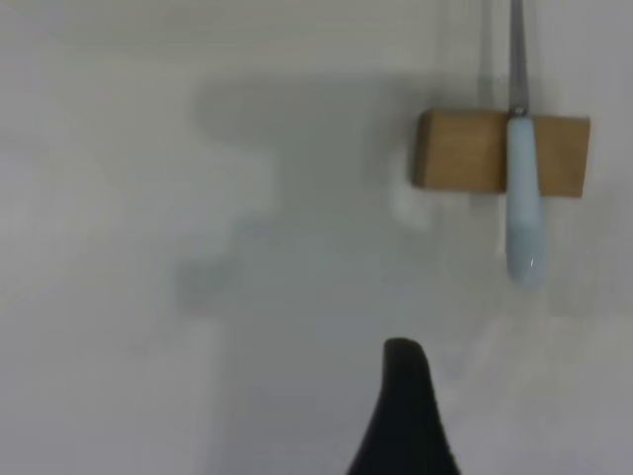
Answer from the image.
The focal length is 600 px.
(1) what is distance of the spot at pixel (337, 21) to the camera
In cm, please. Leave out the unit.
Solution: 27.0
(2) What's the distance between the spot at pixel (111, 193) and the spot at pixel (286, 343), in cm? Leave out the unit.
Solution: 10.5
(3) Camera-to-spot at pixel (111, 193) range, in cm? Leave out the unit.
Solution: 27.6
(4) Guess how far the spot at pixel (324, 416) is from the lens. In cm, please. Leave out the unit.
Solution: 28.7
